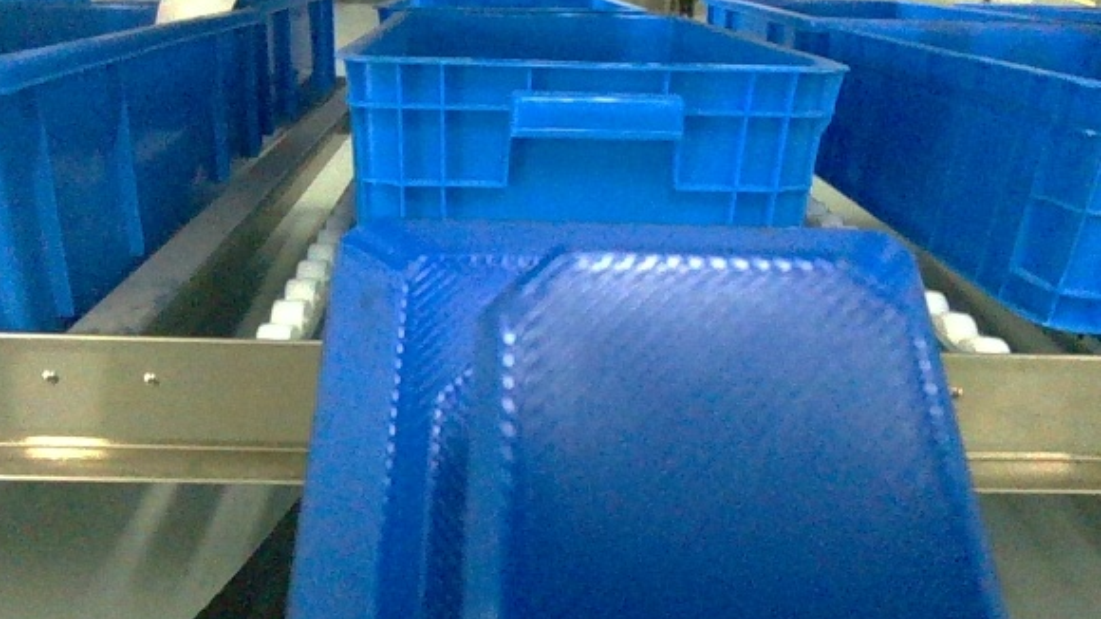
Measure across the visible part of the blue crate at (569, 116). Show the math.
Physical size ~ 29.5 cm
Edge pixels: (351, 114), (825, 120)
Size in the image = sqrt((825 - 351)**2 + (120 - 114)**2) = 474 px
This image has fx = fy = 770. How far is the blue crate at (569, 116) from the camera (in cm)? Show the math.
Depth = focal length * physical size / size in the image = 770 * 29.5 / 474 = 47.9 cm
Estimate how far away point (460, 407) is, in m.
0.076
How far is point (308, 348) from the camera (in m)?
0.429
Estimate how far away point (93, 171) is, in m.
0.490
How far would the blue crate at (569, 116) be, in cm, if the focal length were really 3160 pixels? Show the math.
Depth = focal length * physical size / size in the image = 3160 * 29.5 / 474 = 196.7 cm
